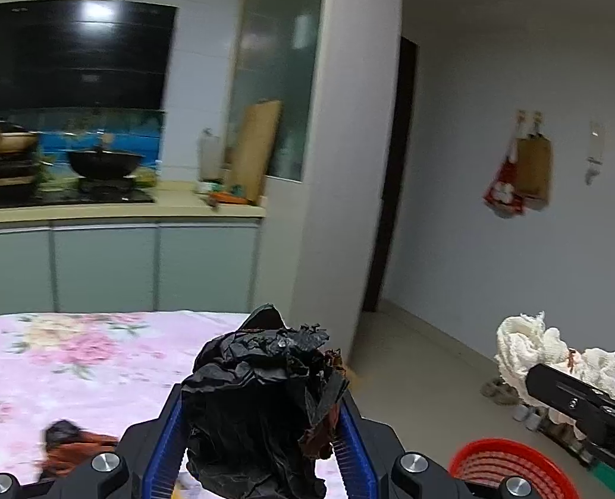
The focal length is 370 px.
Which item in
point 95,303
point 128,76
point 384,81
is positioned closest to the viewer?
point 95,303

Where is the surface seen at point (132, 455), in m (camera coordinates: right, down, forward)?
(-0.039, 0.046, 0.067)

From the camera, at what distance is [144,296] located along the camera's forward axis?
117.1cm

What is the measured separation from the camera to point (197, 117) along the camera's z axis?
5.393 ft

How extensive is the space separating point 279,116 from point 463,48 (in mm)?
1651

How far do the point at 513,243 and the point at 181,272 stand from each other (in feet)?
5.79

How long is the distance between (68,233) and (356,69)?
1.06 m

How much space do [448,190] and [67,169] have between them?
7.085 ft

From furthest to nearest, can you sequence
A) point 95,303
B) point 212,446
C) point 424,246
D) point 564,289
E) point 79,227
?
point 424,246 → point 564,289 → point 95,303 → point 79,227 → point 212,446

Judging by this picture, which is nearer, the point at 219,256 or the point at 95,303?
the point at 95,303

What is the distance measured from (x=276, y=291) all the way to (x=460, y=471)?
0.97 m

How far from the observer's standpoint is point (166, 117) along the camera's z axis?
155.8 cm

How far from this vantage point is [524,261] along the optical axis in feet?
6.00

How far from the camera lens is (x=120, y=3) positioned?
1.18 m

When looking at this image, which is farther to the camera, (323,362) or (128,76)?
(128,76)

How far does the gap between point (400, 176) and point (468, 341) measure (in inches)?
47.21

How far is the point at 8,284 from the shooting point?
2.895 feet

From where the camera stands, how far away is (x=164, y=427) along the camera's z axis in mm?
79

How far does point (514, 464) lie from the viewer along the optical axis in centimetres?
38.6

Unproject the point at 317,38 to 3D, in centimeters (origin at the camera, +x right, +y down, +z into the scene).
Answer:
(5.6, -68.8, 105.3)

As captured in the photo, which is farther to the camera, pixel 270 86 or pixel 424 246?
pixel 424 246

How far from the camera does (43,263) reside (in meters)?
0.94

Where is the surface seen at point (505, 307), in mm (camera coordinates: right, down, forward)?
(1177, 292, 1917)
